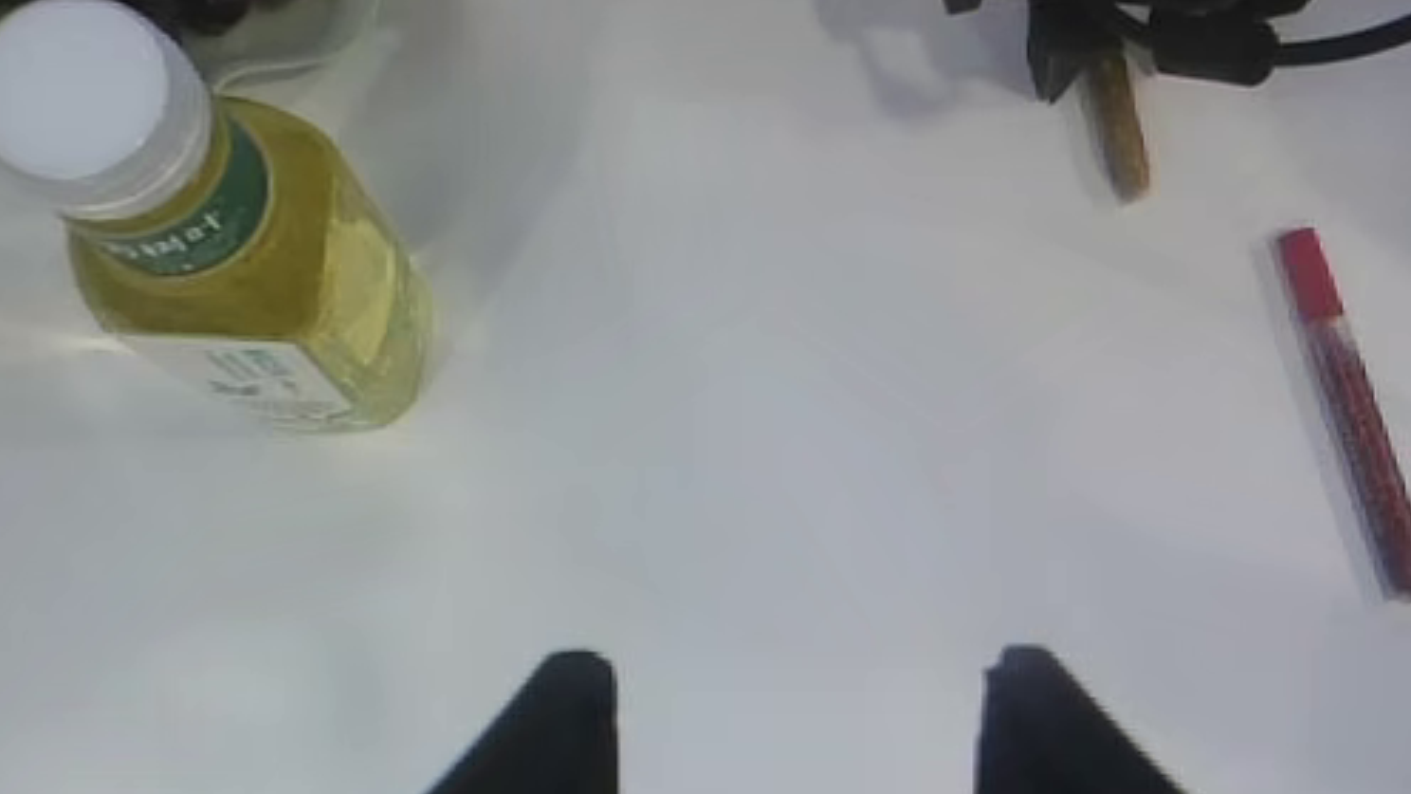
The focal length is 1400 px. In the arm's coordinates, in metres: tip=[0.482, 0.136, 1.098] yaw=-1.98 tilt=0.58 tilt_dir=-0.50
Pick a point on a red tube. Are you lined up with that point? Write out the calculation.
Red tube: at (1358, 411)
Going straight down, the gripper lands at: (720, 696)
Error right in the picture ≈ 0.214 m
Error up in the picture ≈ 0.095 m
Picture right, in the arm's axes = (cos(yaw), sin(yaw)) = (cos(-1.98), sin(-1.98)) = (-0.398, -0.917)
Picture up, in the arm's axes = (-sin(yaw), cos(yaw)) = (0.917, -0.398)
Move = error right * picture right + error up * picture up = 0.214 * (-0.398, -0.917) + 0.095 * (0.917, -0.398) = (0.002, -0.234) m
New position = tip + move = (0.482, 0.136) + (0.002, -0.234) = (0.484, -0.098) m
Length of the move = sqrt(0.002^2 + (-0.234)^2) = 0.234 m
Lined up (within 0.02 m)? 0.234 >= 0.02, so no
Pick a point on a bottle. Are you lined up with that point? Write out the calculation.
Bottle: at (220, 226)
Going straight down, the gripper lands at: (720, 696)
Error right in the picture ≈ -0.114 m
Error up in the picture ≈ 0.102 m
Picture right, in the arm's axes = (cos(yaw), sin(yaw)) = (cos(-1.98), sin(-1.98)) = (-0.398, -0.917)
Picture up, in the arm's axes = (-sin(yaw), cos(yaw)) = (0.917, -0.398)
Move = error right * picture right + error up * picture up = -0.114 * (-0.398, -0.917) + 0.102 * (0.917, -0.398) = (0.139, 0.064) m
New position = tip + move = (0.482, 0.136) + (0.139, 0.064) = (0.621, 0.200) m
Length of the move = sqrt(0.139^2 + 0.064^2) = 0.153 m
Lined up (within 0.02 m)? 0.153 >= 0.02, so no
